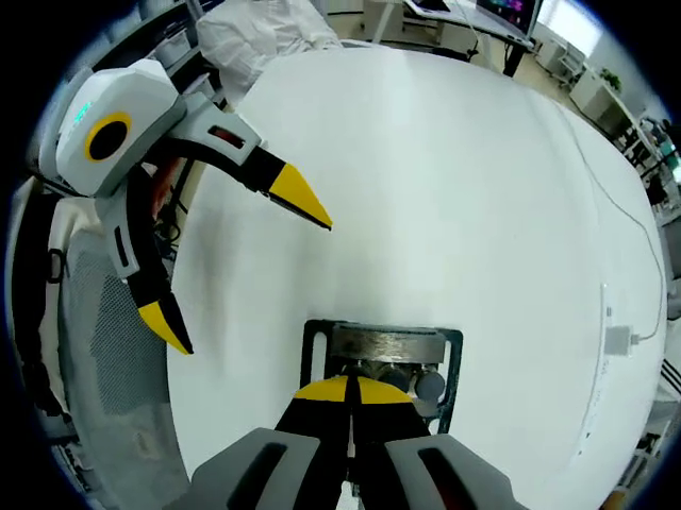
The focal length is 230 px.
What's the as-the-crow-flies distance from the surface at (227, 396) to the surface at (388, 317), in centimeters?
approx 18.4 cm
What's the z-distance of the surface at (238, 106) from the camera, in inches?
The camera is 10.6 in from the surface at (238, 106).
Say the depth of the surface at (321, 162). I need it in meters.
The depth is 0.225 m.
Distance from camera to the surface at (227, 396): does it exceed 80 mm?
Yes
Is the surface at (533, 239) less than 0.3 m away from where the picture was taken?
Yes
